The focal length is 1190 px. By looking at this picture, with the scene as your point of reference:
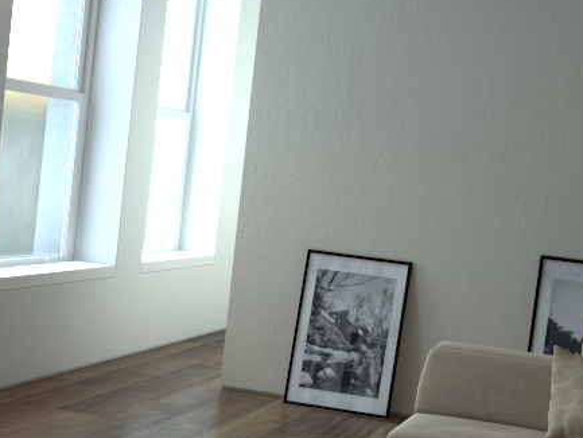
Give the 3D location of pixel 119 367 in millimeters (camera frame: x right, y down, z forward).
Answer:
(-1173, 1021, 8428)

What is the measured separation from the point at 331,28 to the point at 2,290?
2.60 metres

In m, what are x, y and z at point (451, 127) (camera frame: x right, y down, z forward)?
(1.01, -0.58, 7.51)

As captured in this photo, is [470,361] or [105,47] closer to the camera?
[470,361]

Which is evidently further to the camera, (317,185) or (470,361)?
(317,185)

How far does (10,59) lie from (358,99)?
2.19 meters

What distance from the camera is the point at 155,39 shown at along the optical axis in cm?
875

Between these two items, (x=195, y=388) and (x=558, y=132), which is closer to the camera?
(x=558, y=132)

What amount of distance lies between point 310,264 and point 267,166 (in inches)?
28.0

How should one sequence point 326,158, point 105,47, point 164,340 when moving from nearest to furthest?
point 326,158 < point 105,47 < point 164,340

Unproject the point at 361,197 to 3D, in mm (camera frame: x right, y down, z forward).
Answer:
(453, -139, 7708)

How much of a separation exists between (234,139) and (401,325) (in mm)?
3367

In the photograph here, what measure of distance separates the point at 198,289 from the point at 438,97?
3.29m

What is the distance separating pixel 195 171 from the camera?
33.8ft

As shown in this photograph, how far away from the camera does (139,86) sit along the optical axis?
8605 millimetres

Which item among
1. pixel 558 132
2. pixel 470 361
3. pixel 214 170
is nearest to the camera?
pixel 470 361

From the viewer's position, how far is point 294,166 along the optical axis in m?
7.86

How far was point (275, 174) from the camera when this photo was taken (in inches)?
311

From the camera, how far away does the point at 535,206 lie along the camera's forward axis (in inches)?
289

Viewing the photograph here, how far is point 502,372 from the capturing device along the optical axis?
5.83 metres

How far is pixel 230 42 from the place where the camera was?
402 inches

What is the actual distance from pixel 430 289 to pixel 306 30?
1.86 m

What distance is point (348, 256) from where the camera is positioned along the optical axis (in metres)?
7.72
